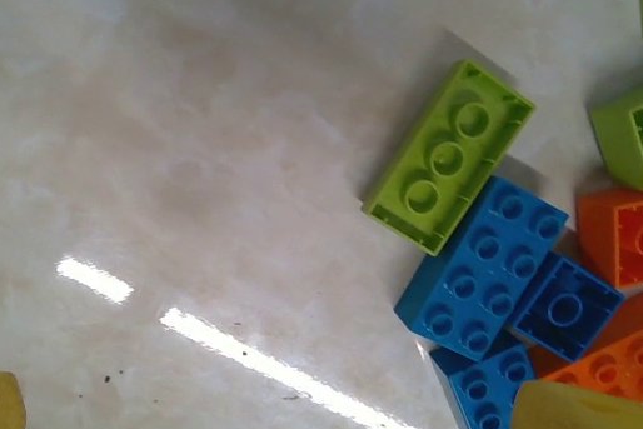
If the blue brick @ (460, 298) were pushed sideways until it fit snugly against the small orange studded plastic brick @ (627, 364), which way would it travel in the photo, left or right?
right
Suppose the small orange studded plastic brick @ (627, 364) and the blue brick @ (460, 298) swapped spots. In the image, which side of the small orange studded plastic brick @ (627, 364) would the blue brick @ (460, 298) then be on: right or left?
right
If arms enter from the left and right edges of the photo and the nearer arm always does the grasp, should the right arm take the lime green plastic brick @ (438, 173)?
yes
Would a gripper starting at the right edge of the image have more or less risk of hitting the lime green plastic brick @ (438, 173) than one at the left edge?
more
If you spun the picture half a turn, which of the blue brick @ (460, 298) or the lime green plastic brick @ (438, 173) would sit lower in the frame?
the lime green plastic brick
